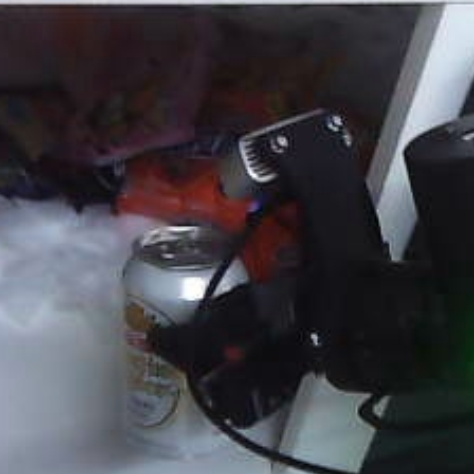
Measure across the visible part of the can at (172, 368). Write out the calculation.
Actual size ≈ 12.5 cm
Edge pixels: (169, 453), (179, 225)
Apparent size = √((179 - 169)² + (453 - 225)²) = 228 px
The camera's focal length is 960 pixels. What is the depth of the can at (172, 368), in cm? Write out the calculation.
Depth = focal length × actual size / apparent size = 960 × 12.5 / 228 = 52.6 cm
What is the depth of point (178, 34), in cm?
96.1
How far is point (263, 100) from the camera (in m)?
0.893
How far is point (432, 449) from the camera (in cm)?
79.8
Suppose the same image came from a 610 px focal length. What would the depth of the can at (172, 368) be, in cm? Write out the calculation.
Depth = focal length × actual size / apparent size = 610 × 12.5 / 228 = 33.4 cm
